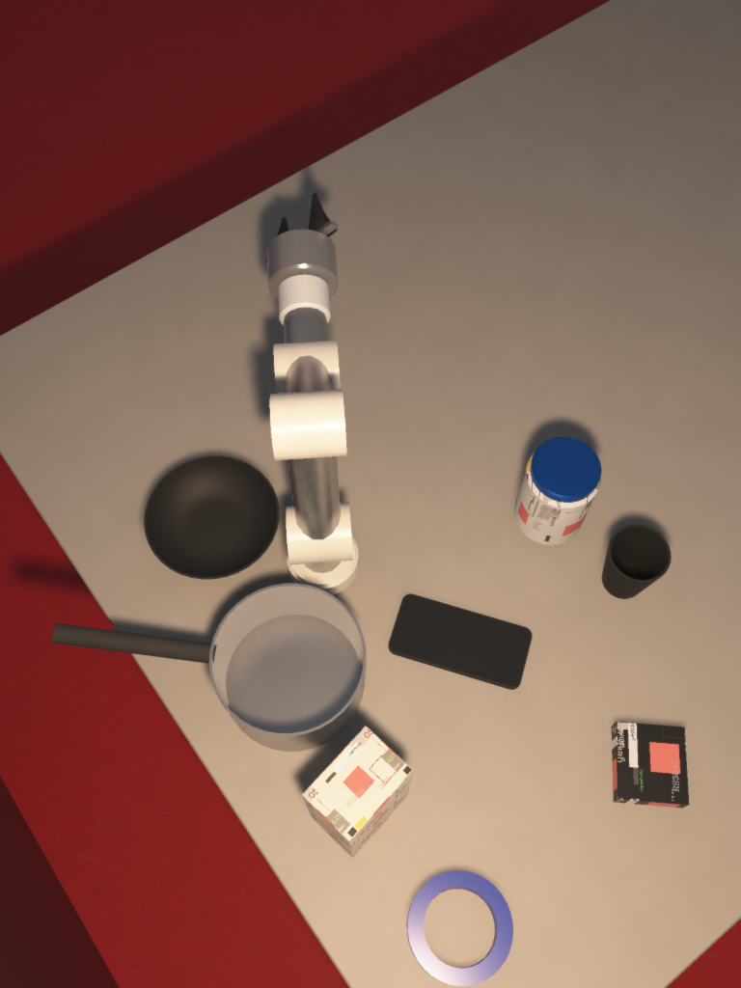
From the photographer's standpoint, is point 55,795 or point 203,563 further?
point 55,795

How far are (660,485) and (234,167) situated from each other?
1650mm

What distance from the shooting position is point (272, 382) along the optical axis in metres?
1.312

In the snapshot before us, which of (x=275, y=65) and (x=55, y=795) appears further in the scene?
(x=275, y=65)

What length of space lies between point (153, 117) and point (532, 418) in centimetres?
173.8

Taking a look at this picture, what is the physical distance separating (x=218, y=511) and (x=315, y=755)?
0.328 meters

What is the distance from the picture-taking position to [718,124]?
1.516 m

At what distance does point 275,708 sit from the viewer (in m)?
1.115

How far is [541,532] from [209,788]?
95.7 cm

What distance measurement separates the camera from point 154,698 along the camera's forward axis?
6.181 ft

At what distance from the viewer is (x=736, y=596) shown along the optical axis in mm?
1178

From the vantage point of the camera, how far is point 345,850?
40.85 inches

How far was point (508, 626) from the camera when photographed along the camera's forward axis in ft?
3.783

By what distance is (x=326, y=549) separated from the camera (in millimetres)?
1084

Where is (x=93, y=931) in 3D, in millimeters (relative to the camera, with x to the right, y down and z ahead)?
(-487, 769, 1704)

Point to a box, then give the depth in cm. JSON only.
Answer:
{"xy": [649, 764], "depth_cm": 106.5}

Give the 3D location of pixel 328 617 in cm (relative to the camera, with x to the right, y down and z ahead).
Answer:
(-4.9, 14.5, 114.2)

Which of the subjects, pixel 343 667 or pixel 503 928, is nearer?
pixel 503 928
